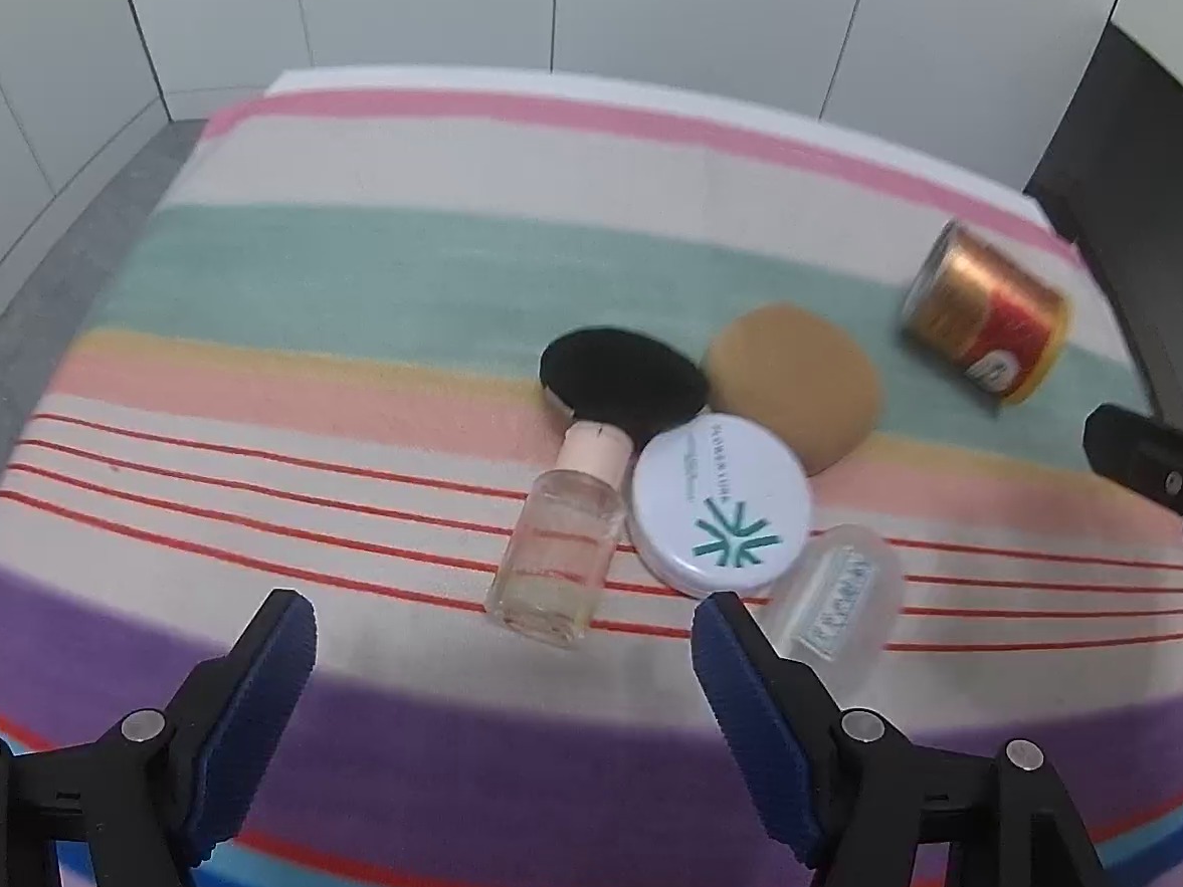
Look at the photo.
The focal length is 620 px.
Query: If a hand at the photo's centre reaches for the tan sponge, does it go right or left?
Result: right
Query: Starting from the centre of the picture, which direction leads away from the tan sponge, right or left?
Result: left
